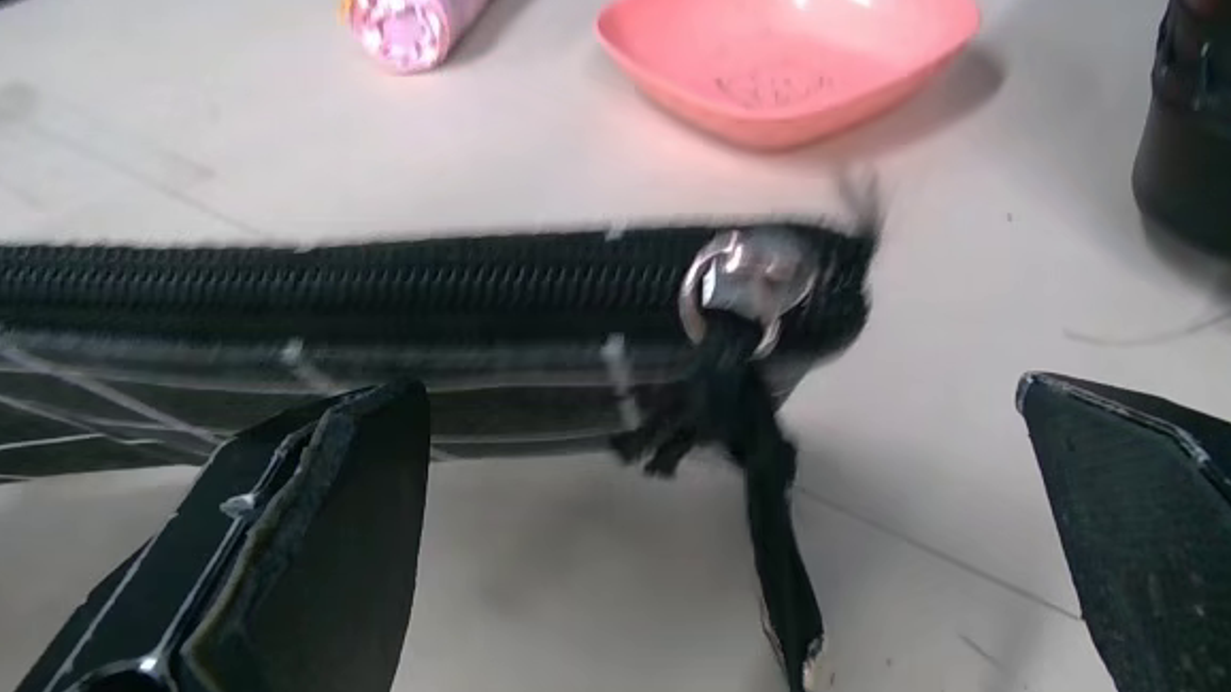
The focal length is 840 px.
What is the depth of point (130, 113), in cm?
42.6
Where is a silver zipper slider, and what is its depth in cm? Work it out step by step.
Pixel: (754, 273)
Opposite edges: (694, 259), (787, 312)
Size in pixels = √((787 - 694)² + (312 - 259)²) = 107 px
True size ≈ 1.1 cm
Distance = focal length × true size / size in pixels = 840 × 1.1 / 107 = 8.6 cm
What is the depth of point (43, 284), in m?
0.106
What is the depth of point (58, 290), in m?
0.105
